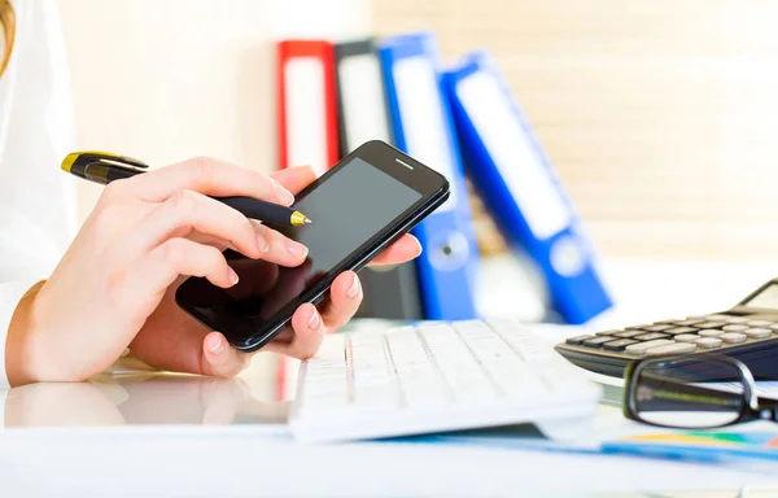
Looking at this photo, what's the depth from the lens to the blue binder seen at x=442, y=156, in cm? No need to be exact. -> Depth: 143 centimeters.
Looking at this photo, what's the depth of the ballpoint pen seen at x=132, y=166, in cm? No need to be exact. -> Depth: 80 centimeters.
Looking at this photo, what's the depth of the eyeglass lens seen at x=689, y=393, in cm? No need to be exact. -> Depth: 61 centimeters.
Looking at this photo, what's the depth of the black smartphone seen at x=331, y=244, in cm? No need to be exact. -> Depth: 77 centimeters.
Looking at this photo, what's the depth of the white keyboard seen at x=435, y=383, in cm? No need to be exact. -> Depth: 62 centimeters.
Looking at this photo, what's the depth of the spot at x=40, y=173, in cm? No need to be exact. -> Depth: 102 centimeters.
